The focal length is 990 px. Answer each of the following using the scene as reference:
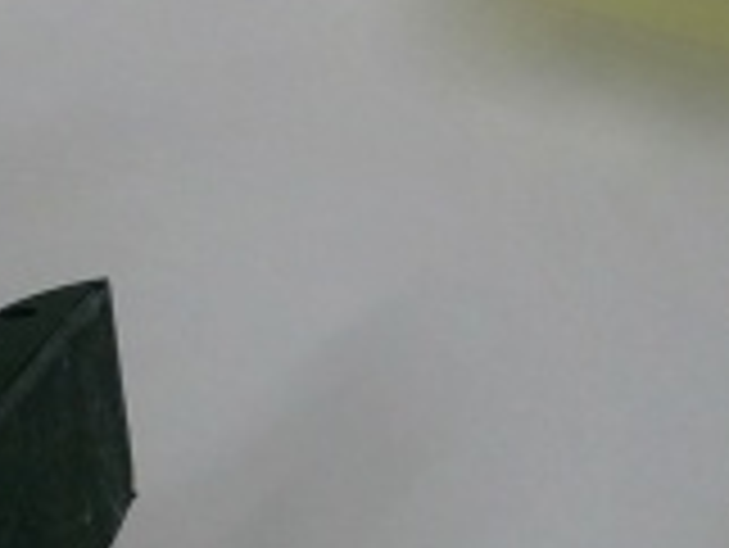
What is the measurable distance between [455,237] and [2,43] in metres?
0.096

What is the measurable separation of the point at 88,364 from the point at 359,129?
0.125 meters

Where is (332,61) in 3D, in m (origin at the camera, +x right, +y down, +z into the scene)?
(-0.007, -0.047, 0.224)

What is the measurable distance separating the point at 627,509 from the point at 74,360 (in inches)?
4.59

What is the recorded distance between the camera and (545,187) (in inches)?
8.71

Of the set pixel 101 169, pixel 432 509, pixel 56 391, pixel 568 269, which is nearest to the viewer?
pixel 56 391

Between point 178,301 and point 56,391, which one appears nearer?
point 56,391

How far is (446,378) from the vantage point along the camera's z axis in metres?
0.180

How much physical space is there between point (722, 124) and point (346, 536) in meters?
0.162

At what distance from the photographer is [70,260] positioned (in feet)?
0.559

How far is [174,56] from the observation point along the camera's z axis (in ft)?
0.686

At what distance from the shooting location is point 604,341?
0.199m

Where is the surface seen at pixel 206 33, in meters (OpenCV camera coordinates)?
(-0.034, -0.051, 0.216)

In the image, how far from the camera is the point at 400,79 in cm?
22.8

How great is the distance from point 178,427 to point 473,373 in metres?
0.057

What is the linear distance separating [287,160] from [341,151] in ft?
0.043

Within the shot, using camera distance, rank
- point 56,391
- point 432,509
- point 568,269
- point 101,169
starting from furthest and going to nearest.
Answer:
point 568,269 → point 101,169 → point 432,509 → point 56,391

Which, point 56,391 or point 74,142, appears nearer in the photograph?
point 56,391

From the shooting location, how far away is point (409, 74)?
0.230m

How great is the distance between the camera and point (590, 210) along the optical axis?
0.222m

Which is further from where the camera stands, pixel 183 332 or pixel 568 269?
pixel 568 269

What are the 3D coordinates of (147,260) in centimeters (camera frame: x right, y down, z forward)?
(-3.8, -0.2, 17.6)

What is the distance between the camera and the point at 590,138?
0.237 meters
